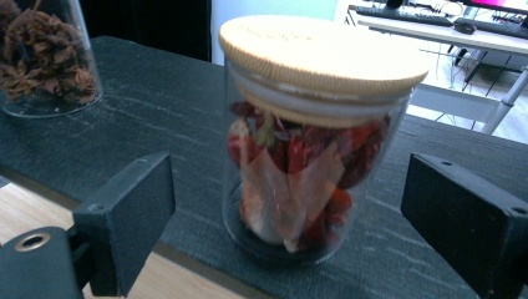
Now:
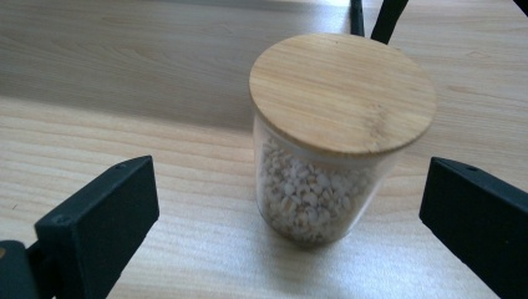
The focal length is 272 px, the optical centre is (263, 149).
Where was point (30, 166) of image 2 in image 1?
out of view
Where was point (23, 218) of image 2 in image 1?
out of view
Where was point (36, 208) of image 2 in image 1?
out of view
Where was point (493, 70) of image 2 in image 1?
out of view
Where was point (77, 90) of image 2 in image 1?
out of view
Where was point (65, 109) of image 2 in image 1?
out of view
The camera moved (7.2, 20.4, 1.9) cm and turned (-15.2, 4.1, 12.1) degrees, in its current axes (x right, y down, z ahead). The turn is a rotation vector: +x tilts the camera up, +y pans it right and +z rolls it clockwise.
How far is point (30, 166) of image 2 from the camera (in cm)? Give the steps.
In image 1: out of view, so can't triangulate
Depth by eye: about 19.7 cm
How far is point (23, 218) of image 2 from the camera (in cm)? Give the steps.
In image 1: out of view, so can't triangulate
Depth by eye: about 17.3 cm
